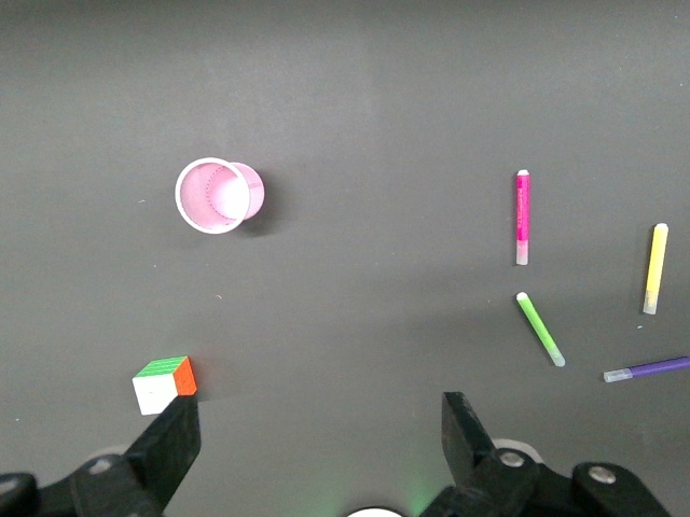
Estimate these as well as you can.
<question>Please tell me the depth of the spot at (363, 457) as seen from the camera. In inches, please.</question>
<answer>26.7</answer>
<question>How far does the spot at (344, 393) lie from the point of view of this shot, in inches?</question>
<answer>25.7</answer>
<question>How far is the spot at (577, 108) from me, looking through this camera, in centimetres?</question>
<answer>55.0</answer>
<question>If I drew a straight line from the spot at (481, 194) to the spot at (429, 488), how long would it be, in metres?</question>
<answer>0.484</answer>
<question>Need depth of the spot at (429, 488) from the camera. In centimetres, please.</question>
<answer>68.8</answer>
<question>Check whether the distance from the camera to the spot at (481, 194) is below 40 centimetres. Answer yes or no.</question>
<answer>no</answer>
